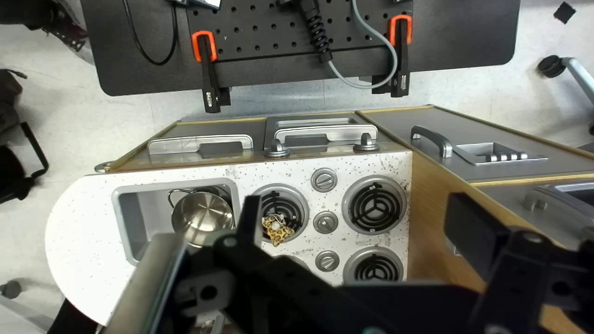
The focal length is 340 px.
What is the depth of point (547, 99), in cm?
121.2
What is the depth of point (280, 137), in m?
0.775
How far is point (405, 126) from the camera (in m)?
0.877
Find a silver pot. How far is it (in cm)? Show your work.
Position in the image: (203, 212)
Edge pixels: (171, 220), (232, 211)
Size in the image = √((232 - 171)² + (220 - 211)²) = 62 px
Actual size ≈ 12.8 cm
Distance = focal length · actual size / size in the image = 340 · 12.8 / 62 = 70.2 cm
